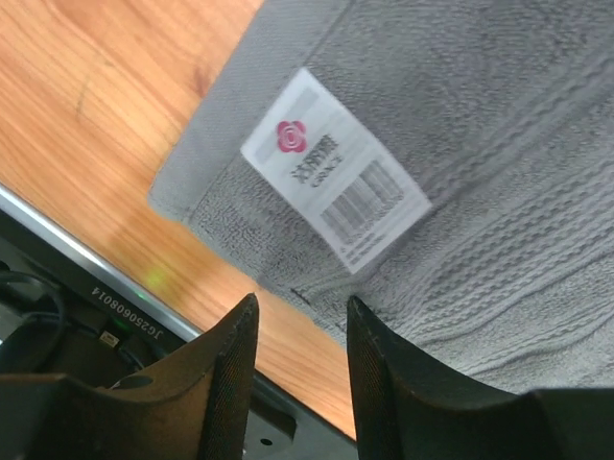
How far must the arm move sideways so the gripper is aligned with the white tag at pixel (334, 183)? Answer in a sentence.
I need to move sideways to line up with the white tag at pixel (334, 183), and the move is 0.4 inches to the right.
How far away along the pointing direction is the white tag at pixel (334, 183) from the gripper fingertips? Answer in a sentence.
The remaining forward travel before the fingers are even with the white tag at pixel (334, 183) is 0.6 inches.
